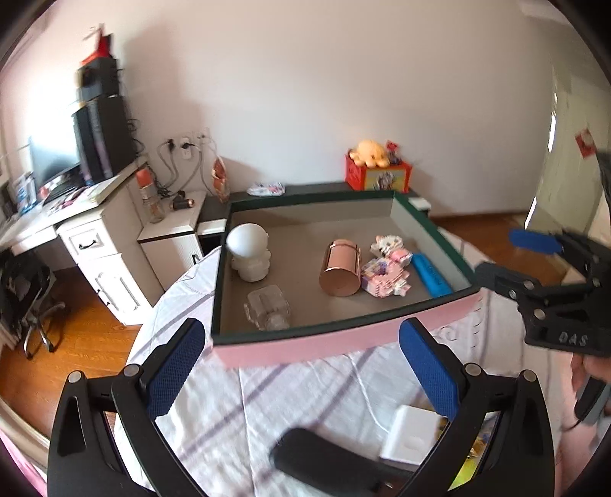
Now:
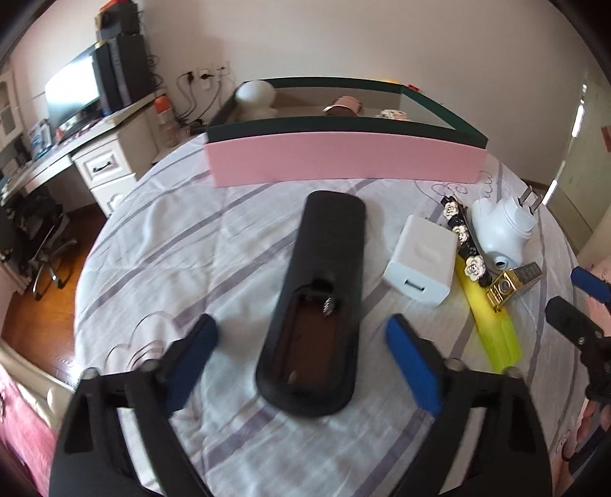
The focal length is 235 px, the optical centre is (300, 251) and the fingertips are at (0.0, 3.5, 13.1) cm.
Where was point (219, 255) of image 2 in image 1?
[253, 452]
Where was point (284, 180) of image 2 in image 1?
[290, 362]
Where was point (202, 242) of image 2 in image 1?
[234, 439]
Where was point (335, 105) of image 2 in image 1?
[330, 268]
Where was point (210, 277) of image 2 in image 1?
[251, 470]
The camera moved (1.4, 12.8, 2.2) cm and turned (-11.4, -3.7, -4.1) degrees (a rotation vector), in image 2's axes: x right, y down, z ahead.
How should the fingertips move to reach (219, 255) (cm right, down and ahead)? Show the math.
Same point in image 1: (253, 452)
Lens distortion: too large to triangulate
Estimated depth ~ 14.7 cm
Right of the camera = (x - centre x) * depth / focal length = (219 - 300) * 14.7 / 235 = -5.1 cm
Down from the camera = (y - centre y) * depth / focal length = (255 - 251) * 14.7 / 235 = 0.3 cm
From the fingertips = (right, down, depth) - fingertips = (-5.1, 0.3, 14.7) - (0.0, 3.5, 13.1) = (-5.1, -3.2, 1.6) cm
Between the fingers? no
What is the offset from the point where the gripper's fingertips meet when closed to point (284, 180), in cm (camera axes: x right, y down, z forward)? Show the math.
Same point in image 1: (290, 362)
Lens distortion: too large to triangulate
Estimated depth ~ 20.2 cm
Right of the camera ~ -1.4 cm
Down from the camera ~ -6.3 cm
From the fingertips = (right, down, depth) - fingertips = (-1.4, -6.3, 20.2) - (0.0, 3.5, 13.1) = (-1.4, -9.8, 7.1) cm
Between the fingers? no
